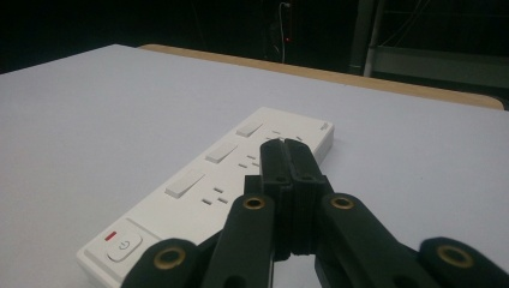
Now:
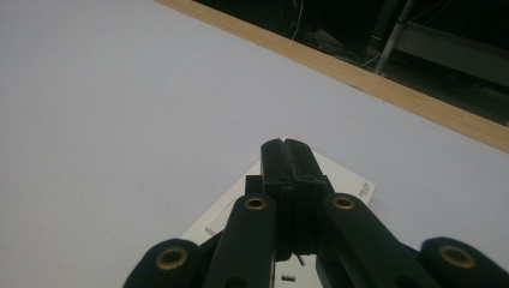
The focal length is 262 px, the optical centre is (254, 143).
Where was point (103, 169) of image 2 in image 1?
[124, 150]
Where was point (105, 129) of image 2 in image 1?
[122, 128]
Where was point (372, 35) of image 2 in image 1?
[350, 64]
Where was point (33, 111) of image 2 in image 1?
[66, 125]
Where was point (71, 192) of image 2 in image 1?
[101, 165]
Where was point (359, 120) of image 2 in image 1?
[324, 99]
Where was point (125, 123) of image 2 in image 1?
[137, 123]
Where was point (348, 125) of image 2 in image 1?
[316, 103]
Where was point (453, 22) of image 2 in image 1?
[419, 40]
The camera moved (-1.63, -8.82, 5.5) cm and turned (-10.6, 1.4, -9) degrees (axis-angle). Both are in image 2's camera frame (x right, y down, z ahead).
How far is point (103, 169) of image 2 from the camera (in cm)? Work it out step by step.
In image 1: (124, 150)
Lens distortion: small
Corrected for the turn = (124, 150) rotated by (10.6, -1.4, 9) degrees = (118, 79)
Parallax in y = 79 - 169 = -90 px
Pixels from centre = 79 - 143 = -64 px
Depth = (focal length * move down - pixels from centre * move ahead) / parallax = (262 * (-8.82) - (-64) * 5.5) / (-90) = (-2310.84 - (-352)) / (-90) = -1958.84 / (-90) = 21.8 cm
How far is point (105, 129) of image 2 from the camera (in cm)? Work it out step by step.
In image 1: (122, 128)
Lens distortion: small
Corrected for the turn = (122, 128) rotated by (10.6, -1.4, 9) degrees = (117, 56)
Parallax in y = 56 - 129 = -73 px
Pixels from centre = 56 - 143 = -87 px
Depth = (focal length * move down - pixels from centre * move ahead) / parallax = (262 * (-8.82) - (-87) * 5.5) / (-73) = (-2310.84 - (-478.5)) / (-73) = -1832.34 / (-73) = 25.1 cm
